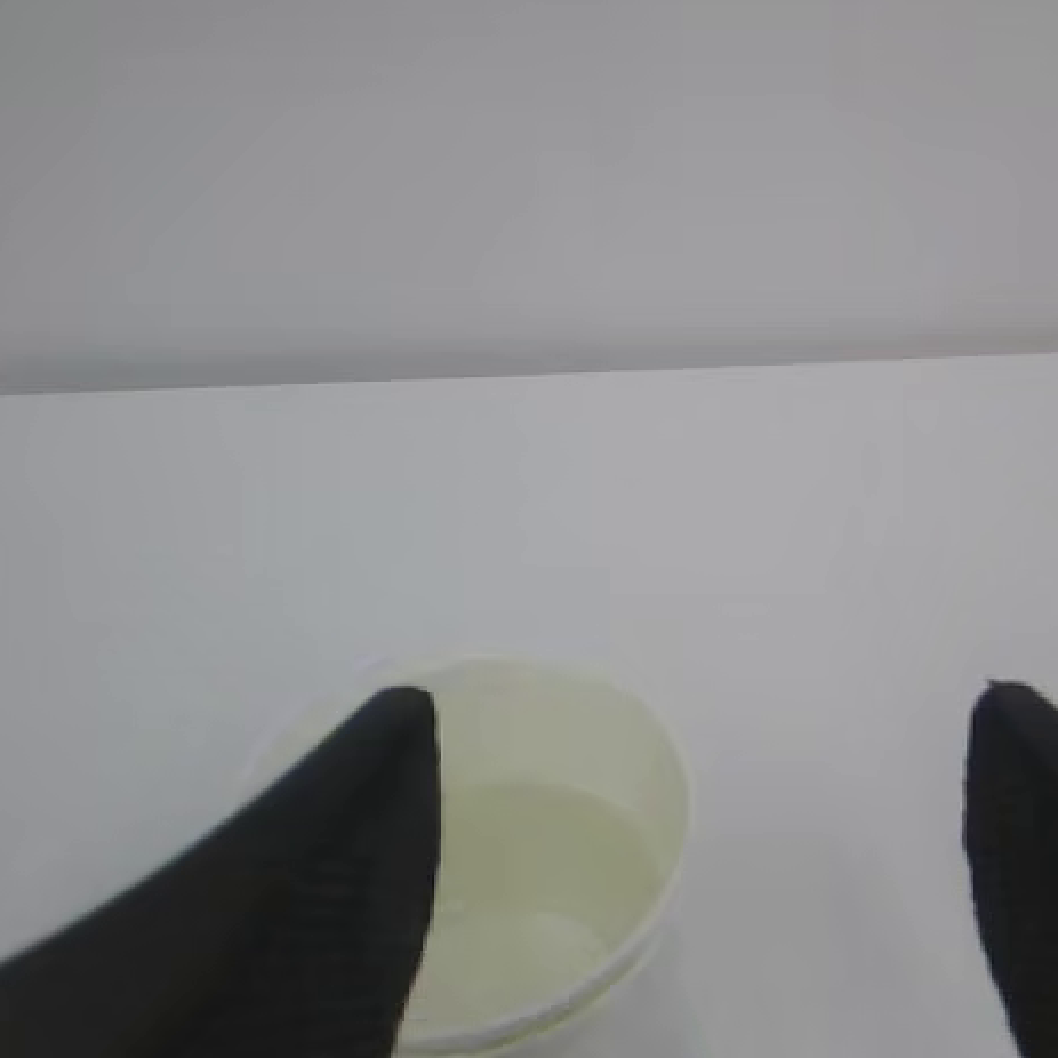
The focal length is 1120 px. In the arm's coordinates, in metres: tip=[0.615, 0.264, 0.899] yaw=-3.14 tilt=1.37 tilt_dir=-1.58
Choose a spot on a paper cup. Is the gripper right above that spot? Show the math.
Paper cup: at (551, 842)
Spot straight below the gripper: below the picture
Error right in the picture ≈ -0.022 m
Error up in the picture ≈ 0.065 m
Picture right, in the arm's axes = (cos(yaw), sin(yaw)) = (cos(-3.14), sin(-3.14)) = (-1.000, -0.002)
Picture up, in the arm's axes = (-sin(yaw), cos(yaw)) = (0.002, -1.000)
Move = error right × picture right + error up × picture up = -0.022 × (-1.000, -0.002) + 0.065 × (0.002, -1.000) = (0.022, -0.065) m
Target = tip + move = (0.615, 0.264) + (0.022, -0.065) = (0.637, 0.199) m
Distance to move = √(0.022² + (-0.065)²) = 0.069 m
Lined up (within 0.02 m)? 0.069 ≥ 0.02, so no
